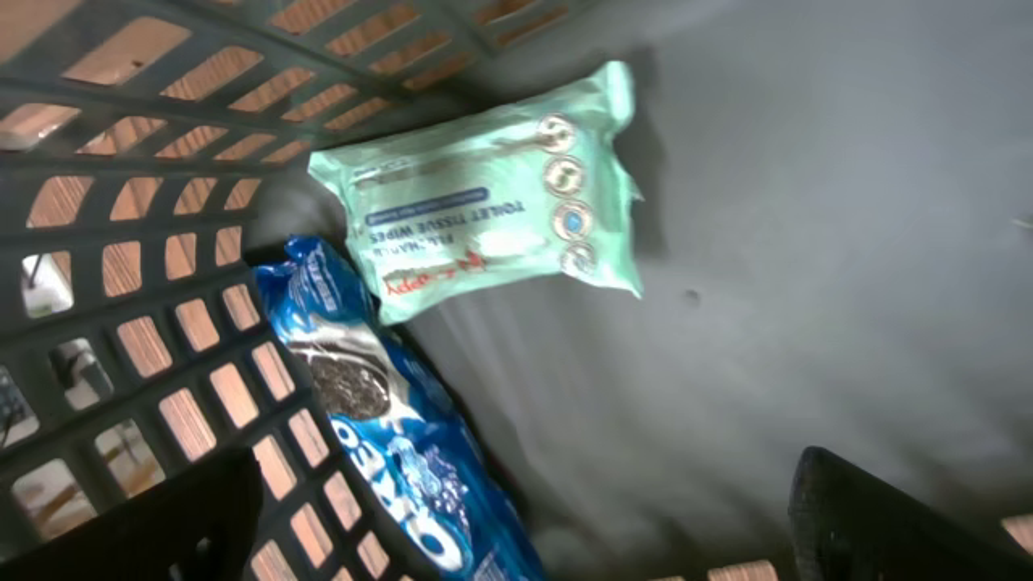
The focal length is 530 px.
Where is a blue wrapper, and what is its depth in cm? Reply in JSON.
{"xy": [410, 449], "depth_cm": 22.6}
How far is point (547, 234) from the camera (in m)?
0.18
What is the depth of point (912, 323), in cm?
19.8
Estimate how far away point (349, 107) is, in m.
0.19
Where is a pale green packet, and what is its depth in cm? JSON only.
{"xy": [486, 196], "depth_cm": 18.7}
